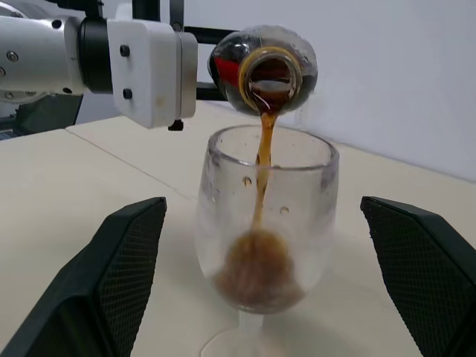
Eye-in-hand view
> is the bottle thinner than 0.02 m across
Nope.
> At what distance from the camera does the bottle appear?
About 0.135 m.
